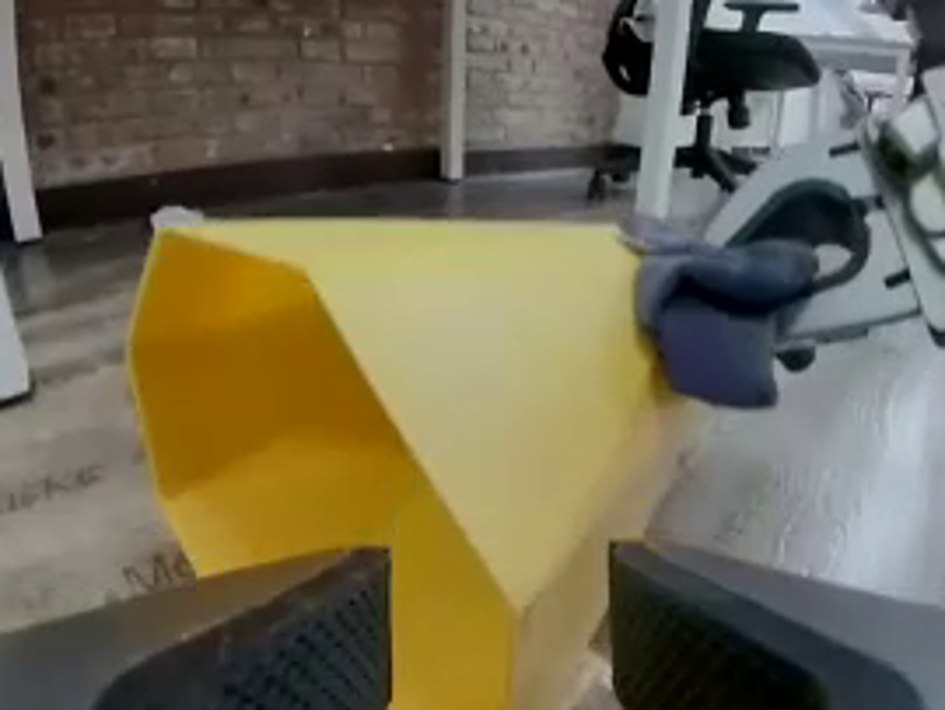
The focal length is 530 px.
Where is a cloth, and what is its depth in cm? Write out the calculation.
Location: (708, 302)
Edges: (702, 401), (721, 244)
Size in the image = sqrt((721 - 702)^2 + (401 - 244)^2) = 158 px
Actual size: about 6.3 cm
Depth = focal length * actual size / size in the image = 530 * 6.3 / 158 = 21.1 cm
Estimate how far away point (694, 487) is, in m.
0.364
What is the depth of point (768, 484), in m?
0.365
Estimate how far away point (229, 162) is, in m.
1.165
